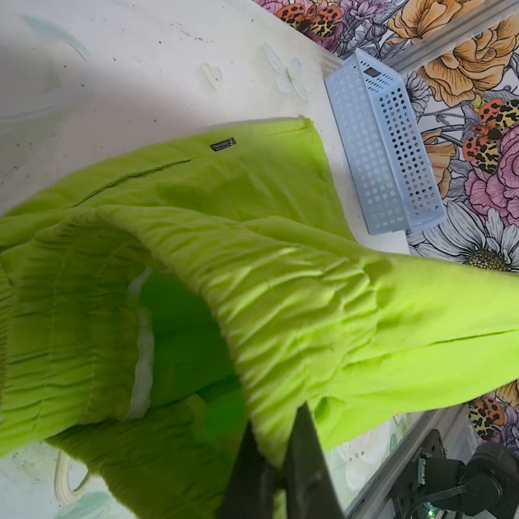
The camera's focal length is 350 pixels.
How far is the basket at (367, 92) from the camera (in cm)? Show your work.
Actual size ≈ 31.5 cm
Edge pixels: (354, 53), (408, 228)
Size in pixels = sqrt((408 - 354)^2 + (228 - 53)^2) = 183 px
Depth = focal length * actual size / size in pixels = 350 * 31.5 / 183 = 60.2 cm
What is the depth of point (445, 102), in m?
0.85
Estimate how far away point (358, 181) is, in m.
0.68
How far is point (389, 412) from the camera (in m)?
0.15
